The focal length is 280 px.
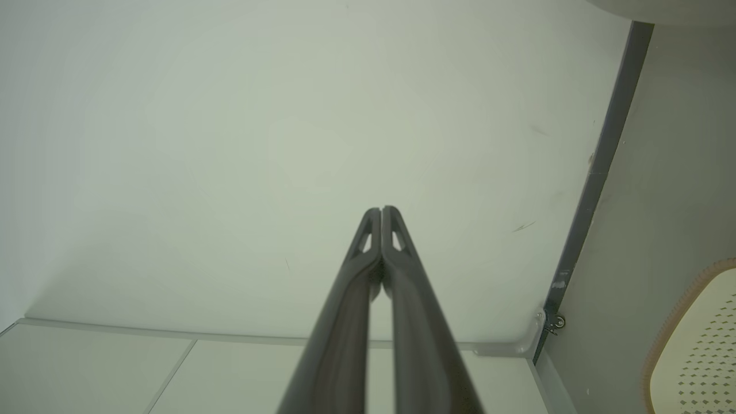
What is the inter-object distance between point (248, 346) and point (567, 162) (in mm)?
1135

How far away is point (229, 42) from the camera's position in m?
0.607

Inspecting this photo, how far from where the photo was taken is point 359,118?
2.215 feet

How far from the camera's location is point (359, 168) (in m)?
0.736

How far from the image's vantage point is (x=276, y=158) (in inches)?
28.75

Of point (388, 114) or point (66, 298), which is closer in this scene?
point (388, 114)

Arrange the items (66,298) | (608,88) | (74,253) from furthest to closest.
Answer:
(66,298) > (74,253) > (608,88)

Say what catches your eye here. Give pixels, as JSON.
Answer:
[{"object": "basket", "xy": [698, 345]}]

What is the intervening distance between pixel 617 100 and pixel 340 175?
66.6cm

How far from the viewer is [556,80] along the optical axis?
0.616 metres

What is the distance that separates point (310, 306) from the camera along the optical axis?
972 millimetres

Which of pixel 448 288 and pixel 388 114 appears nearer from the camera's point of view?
pixel 388 114

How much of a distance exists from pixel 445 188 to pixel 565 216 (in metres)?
0.348

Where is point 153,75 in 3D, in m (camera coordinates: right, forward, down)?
(-0.493, 0.644, -0.300)

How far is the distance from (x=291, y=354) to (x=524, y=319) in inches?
31.80

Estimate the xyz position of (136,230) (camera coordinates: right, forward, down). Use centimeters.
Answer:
(-69.5, 84.6, 7.5)

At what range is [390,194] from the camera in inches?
30.27

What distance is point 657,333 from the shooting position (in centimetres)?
55.4
